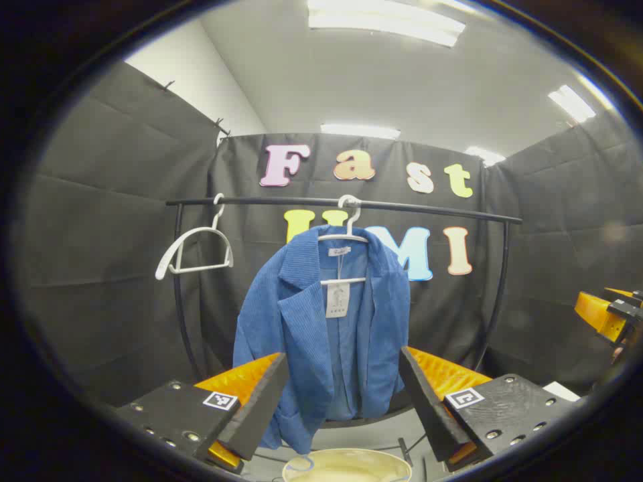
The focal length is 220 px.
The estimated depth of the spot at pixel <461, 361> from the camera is 971 mm.
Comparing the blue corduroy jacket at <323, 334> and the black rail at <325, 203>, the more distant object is the black rail.
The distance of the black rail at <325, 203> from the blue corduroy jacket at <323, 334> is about 298 mm.
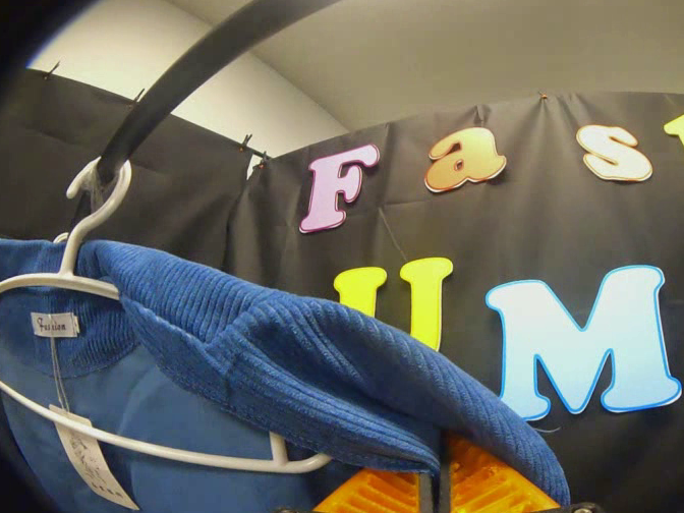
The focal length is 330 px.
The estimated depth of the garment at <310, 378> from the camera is 116 mm.
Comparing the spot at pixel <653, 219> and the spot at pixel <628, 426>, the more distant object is the spot at pixel <653, 219>.
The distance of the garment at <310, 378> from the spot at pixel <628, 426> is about 681 mm.
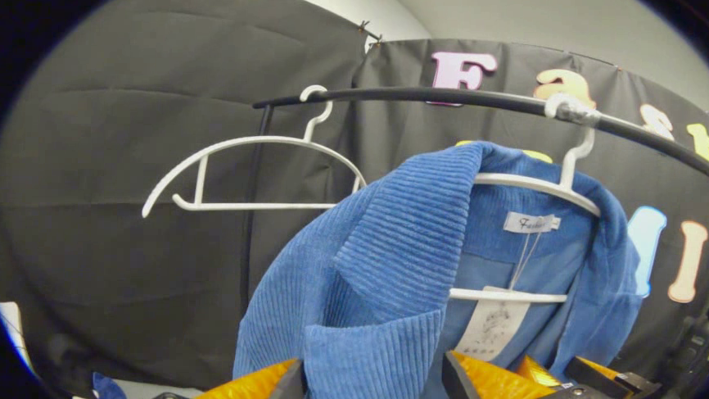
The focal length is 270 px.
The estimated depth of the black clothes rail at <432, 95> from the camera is 235 mm.
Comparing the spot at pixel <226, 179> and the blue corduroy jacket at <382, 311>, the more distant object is the spot at pixel <226, 179>.
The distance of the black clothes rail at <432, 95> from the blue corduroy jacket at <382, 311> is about 227 mm.
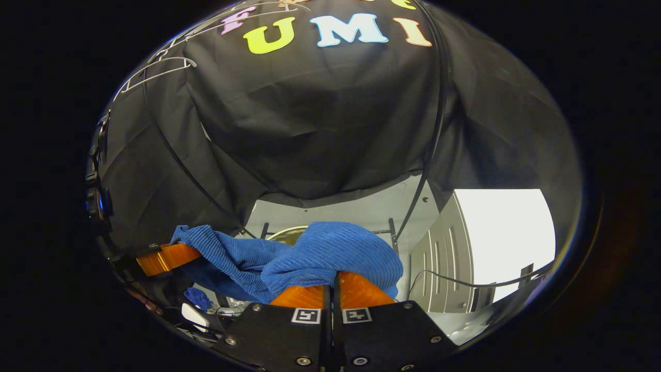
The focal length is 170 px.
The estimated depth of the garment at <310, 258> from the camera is 111 mm.
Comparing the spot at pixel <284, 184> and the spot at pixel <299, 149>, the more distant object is the spot at pixel <284, 184>.
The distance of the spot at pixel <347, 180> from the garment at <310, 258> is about 1232 mm.
